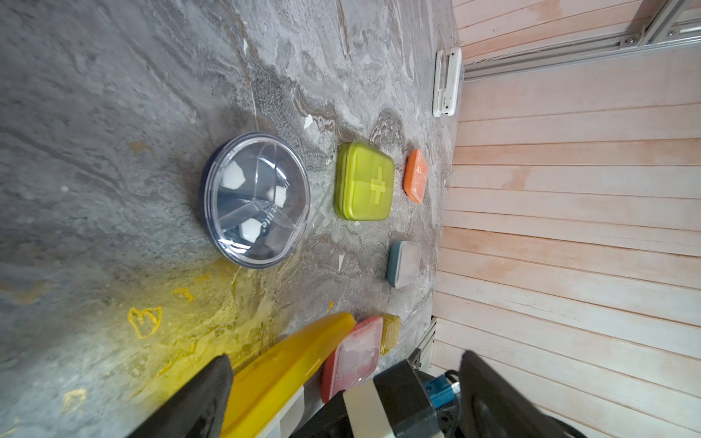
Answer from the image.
**Compare the depth of point [362, 283] and point [465, 46]; which is closer to the camera?**
Point [362, 283]

**If I'm looking through this camera, how far away is point [540, 330] in meters?**
Approx. 0.673 m

**Next, the distance between point [177, 49] and point [465, 46]. I need it in meters.**
Approx. 0.791 m

**Does the camera see point [540, 60] from a shorter distance than point [321, 214]?**
No

**What's the 3D distance point [540, 330] to point [540, 60] in meters?**
Approx. 0.685 m

**What depth does the camera see point [177, 49] at in meters?**
Approx. 0.115 m

**So how far away from us is point [442, 225] in this picture in meters?**
Approx. 0.681 m

